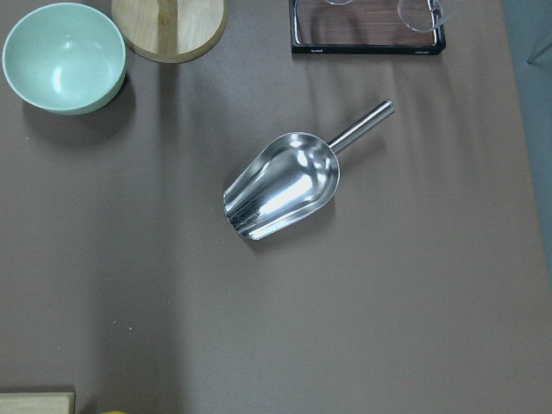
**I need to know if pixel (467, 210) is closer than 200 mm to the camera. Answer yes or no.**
no

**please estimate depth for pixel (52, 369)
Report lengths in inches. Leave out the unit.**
17.4

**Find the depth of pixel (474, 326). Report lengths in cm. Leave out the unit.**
49.1

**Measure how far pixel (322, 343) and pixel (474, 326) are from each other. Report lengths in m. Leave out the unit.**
0.192

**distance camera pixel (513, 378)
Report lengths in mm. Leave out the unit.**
483

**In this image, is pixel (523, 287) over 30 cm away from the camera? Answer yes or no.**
yes

